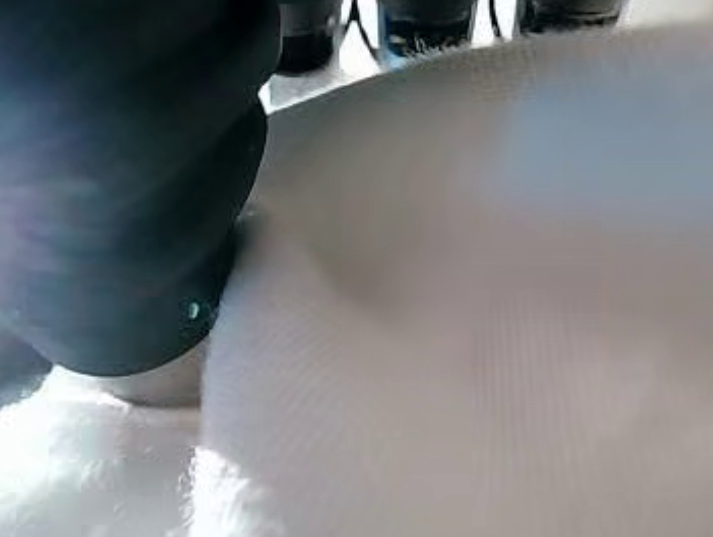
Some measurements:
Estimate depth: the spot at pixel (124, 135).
about 6.9cm
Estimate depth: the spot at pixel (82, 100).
about 6.5cm
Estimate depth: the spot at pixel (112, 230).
about 7.4cm
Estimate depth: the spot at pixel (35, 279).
about 8.0cm
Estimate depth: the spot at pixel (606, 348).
about 10.7cm
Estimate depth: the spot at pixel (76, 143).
about 6.7cm
